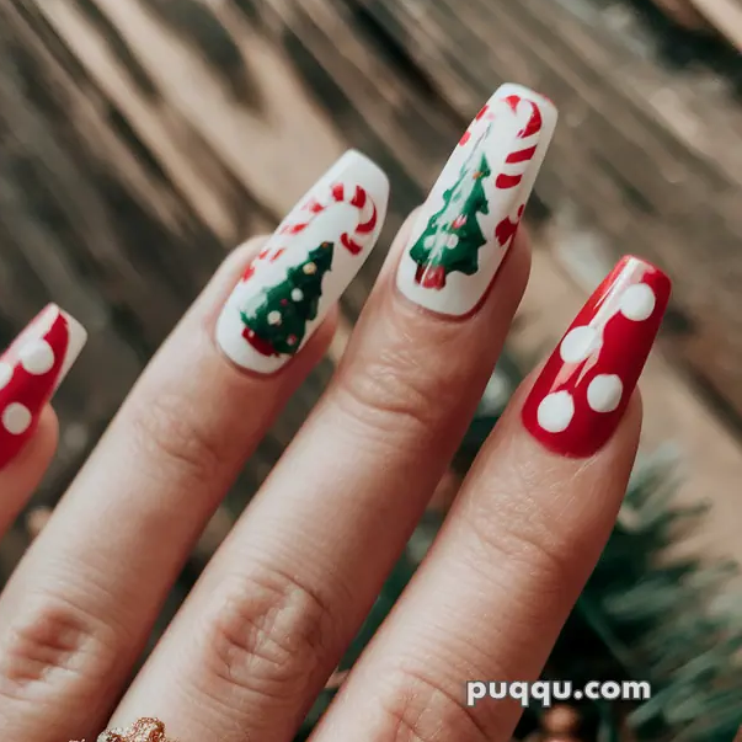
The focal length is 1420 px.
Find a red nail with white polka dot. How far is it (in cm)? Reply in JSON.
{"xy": [598, 362], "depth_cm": 14.6}
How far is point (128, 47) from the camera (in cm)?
19.0
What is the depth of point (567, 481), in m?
0.148
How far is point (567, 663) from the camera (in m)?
0.161
